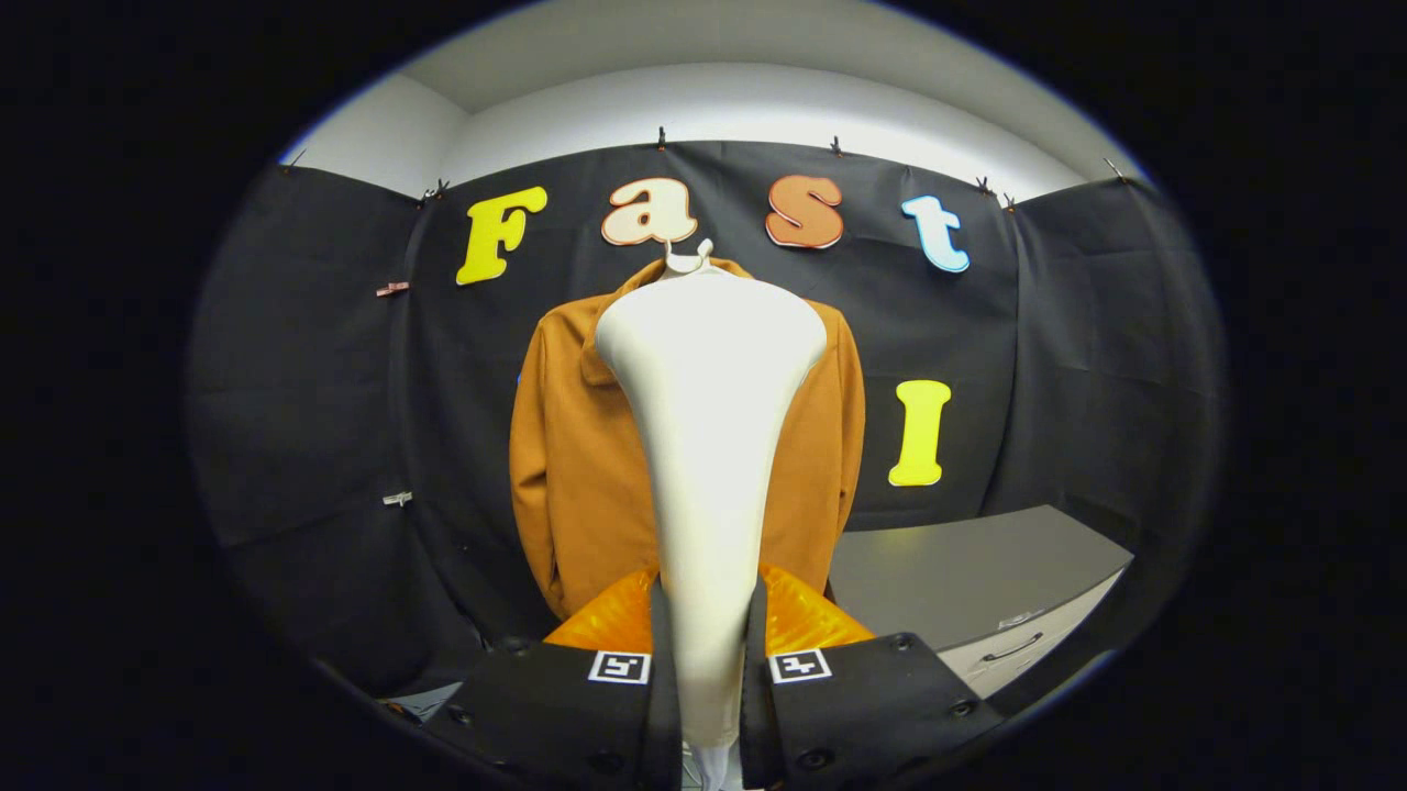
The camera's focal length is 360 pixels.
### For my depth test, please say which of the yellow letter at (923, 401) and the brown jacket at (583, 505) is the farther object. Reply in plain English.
The yellow letter is the farther one.

